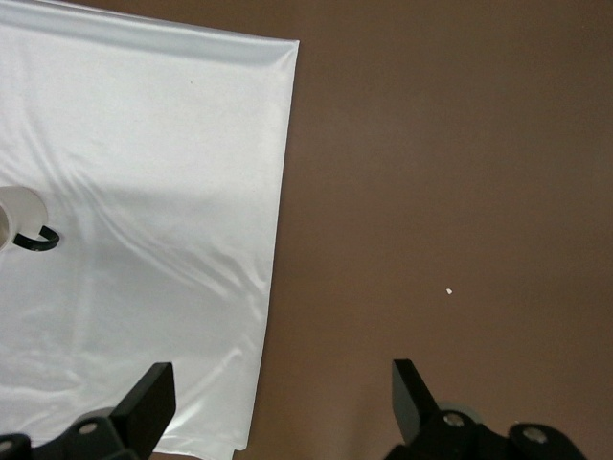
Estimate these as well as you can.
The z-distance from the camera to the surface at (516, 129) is 23.0 in.
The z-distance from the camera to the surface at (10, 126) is 21.2 in.
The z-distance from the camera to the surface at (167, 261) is 23.1 in.
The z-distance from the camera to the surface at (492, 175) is 23.5 in.
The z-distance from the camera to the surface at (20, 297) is 22.9 in.
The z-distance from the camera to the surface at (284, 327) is 24.4 in.
